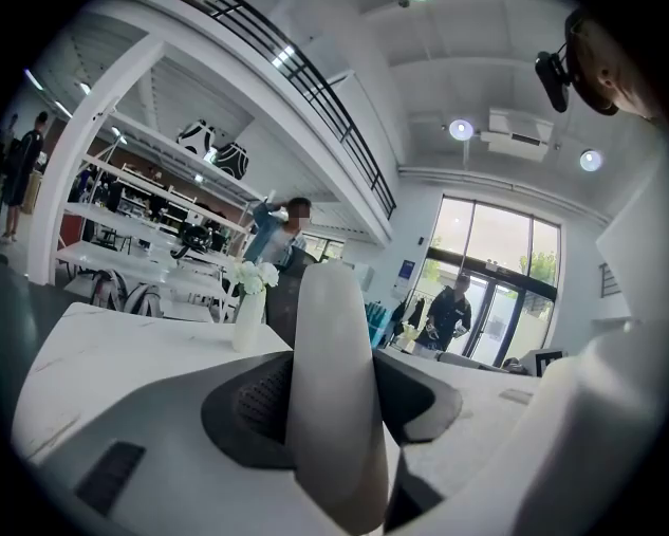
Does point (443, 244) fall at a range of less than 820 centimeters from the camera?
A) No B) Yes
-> B)
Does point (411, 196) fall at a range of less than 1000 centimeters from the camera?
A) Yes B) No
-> A)
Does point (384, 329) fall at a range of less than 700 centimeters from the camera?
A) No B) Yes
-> B)
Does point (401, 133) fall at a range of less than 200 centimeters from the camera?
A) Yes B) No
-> B)
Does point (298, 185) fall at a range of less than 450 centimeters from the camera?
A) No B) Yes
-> B)
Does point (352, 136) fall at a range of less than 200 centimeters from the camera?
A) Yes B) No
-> B)
